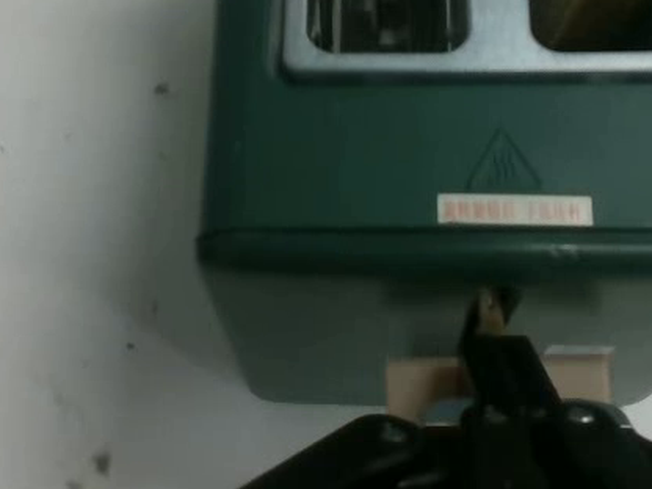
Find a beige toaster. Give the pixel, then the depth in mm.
I don't see the beige toaster anywhere in the frame.
Say the depth of the surface at (287, 123). Use a full sentence.
The distance from the camera to the surface at (287, 123) is 197 millimetres.
